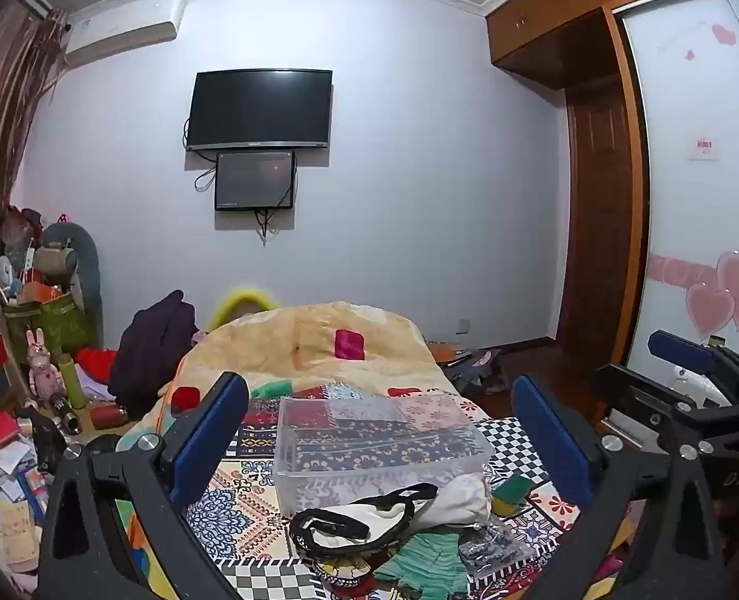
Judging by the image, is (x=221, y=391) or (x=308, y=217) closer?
(x=221, y=391)

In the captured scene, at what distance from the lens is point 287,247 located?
1.583 metres

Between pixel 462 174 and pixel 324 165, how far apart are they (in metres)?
0.816

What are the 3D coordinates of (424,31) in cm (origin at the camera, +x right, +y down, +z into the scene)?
(32.4, -166.9, 143.0)

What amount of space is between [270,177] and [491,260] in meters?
1.411

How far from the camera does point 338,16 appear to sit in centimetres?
129.2

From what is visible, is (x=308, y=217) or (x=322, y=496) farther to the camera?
(x=308, y=217)

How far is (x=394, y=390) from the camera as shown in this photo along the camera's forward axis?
2.444 ft

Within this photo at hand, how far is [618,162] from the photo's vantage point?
4.671 ft

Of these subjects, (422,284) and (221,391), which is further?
(422,284)

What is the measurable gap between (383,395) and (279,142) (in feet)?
4.147

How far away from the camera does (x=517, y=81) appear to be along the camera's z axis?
1.667m

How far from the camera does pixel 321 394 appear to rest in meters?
0.615

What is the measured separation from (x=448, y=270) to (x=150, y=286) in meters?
1.722

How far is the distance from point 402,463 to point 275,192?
4.447 feet

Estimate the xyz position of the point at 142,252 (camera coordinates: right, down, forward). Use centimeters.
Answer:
(-121.2, -23.3, 136.3)

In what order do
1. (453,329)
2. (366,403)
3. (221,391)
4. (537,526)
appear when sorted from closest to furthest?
(221,391)
(537,526)
(366,403)
(453,329)

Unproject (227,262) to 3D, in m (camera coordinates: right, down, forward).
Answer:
(-0.734, -0.188, 1.513)

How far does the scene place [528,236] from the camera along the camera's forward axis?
1.970m

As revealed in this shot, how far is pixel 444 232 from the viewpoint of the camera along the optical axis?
5.889ft

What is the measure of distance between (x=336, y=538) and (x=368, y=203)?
1588 mm

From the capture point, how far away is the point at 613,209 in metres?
1.548

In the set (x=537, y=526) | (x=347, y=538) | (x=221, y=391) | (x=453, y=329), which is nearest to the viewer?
(x=221, y=391)
